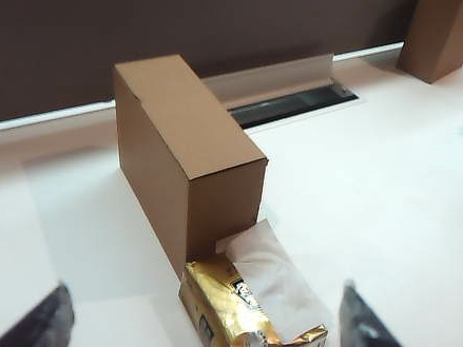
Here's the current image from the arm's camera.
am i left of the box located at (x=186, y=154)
No
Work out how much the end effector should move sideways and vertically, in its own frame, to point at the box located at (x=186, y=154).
To line the gripper up with the box located at (x=186, y=154) in its own frame, it should move 0.061 meters left and 0.194 meters down.
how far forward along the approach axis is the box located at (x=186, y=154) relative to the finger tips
It's 0.340 meters.
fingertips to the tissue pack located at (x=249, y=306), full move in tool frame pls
The gripper should go 0.004 meters right, 0.321 meters down and 0.260 meters forward.
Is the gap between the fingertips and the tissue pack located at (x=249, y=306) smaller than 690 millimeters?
Yes
